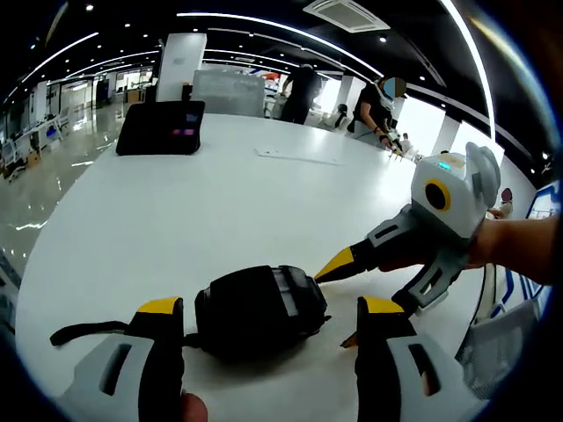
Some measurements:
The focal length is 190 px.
If you measured straight from the case near column 259, row 308 to the spot at pixel column 354, row 82 with a ruler, what would you get in centimetres? Round it. Don't use digits. If it isn't there, say NOT_FOUND.
=> six hundred forty centimetres
